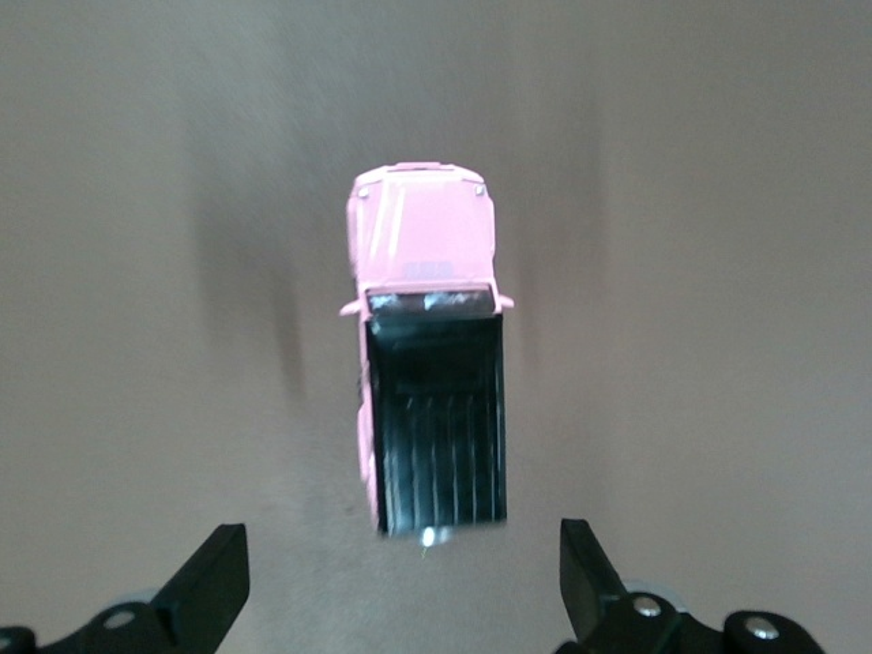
Operator: The pink jeep toy seen at (428, 305) closer than 100 mm to the fingertips?
Robot: yes
